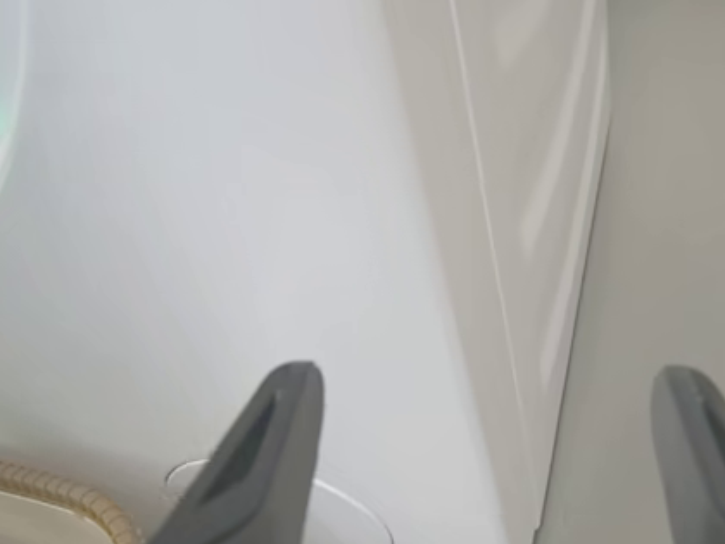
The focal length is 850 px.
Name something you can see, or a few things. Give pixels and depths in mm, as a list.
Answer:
- white washing machine [135,64]: 224 mm

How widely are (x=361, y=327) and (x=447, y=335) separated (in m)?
0.028

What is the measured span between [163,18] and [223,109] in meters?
0.026

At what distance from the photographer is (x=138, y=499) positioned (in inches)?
15.97

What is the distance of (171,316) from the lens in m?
0.296

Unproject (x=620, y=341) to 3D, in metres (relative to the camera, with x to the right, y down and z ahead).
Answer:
(0.157, 0.042, 0.505)

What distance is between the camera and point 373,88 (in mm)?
207

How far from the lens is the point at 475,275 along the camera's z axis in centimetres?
27.7

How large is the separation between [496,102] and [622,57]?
1.714ft

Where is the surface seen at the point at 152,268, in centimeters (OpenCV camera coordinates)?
(-6.5, -0.1, 28.0)

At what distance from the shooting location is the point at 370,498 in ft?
1.140

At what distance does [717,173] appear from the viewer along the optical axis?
23.66 inches

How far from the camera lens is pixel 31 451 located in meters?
0.403

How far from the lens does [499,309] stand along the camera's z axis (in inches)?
12.11
